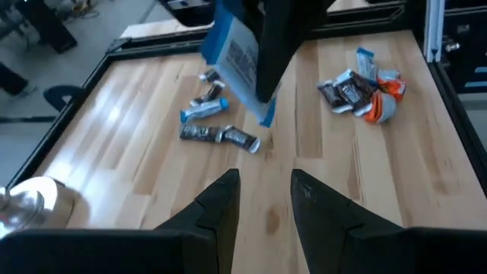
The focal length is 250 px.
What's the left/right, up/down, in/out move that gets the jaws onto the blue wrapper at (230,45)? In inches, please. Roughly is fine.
The gripper-frame move from the fingertips to the blue wrapper at (230,45) is 1 in left, 2 in up and 1 in forward.

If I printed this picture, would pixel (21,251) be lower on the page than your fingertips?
Yes.

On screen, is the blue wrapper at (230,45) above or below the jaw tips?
In the image, the blue wrapper at (230,45) is above the jaw tips.

